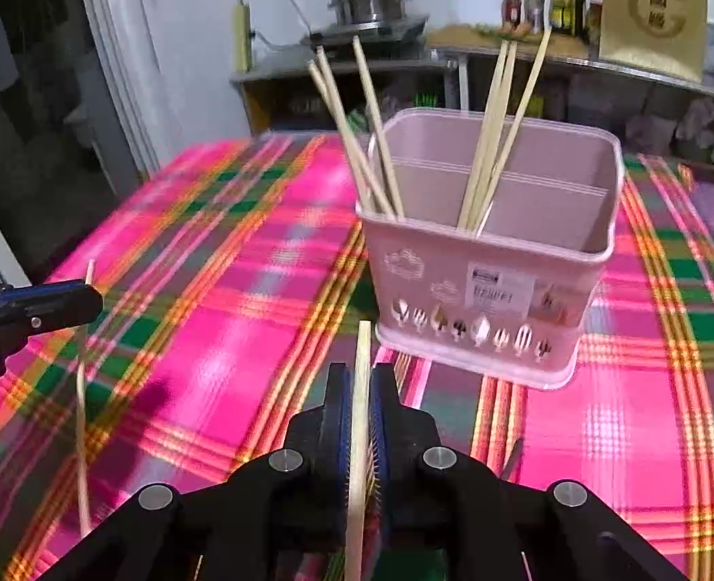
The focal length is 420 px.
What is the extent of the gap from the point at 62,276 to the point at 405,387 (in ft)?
1.448

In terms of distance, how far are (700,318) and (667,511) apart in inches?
6.72

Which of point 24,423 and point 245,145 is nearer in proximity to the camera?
point 24,423

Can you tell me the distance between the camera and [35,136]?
2283 millimetres

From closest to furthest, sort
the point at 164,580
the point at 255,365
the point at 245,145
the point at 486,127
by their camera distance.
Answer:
the point at 164,580, the point at 486,127, the point at 255,365, the point at 245,145

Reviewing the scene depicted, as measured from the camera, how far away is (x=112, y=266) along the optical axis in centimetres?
43.3

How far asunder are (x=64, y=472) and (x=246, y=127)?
4.395 ft

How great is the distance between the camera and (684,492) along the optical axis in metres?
0.172

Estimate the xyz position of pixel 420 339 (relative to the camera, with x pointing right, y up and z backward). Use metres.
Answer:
(0.044, -0.034, -0.287)

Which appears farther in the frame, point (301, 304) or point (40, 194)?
point (40, 194)

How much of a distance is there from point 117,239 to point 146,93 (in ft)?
2.576

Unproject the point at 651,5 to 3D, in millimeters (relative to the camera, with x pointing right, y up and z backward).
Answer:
(710, 671, -635)

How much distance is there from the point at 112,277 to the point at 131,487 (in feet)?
0.873

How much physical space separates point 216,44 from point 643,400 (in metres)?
1.364

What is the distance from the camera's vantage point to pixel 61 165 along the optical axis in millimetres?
2550

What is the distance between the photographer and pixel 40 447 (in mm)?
257

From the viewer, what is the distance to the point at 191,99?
1.101 m

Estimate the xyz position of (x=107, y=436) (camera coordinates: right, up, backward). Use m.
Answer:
(-0.190, -0.113, -0.265)

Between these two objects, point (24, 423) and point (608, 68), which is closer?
point (24, 423)

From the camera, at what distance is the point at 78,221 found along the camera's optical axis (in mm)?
2063

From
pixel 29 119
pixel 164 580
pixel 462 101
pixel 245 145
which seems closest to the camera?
pixel 164 580

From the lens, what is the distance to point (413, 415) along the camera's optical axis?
0.096 meters

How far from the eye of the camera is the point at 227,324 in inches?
13.32
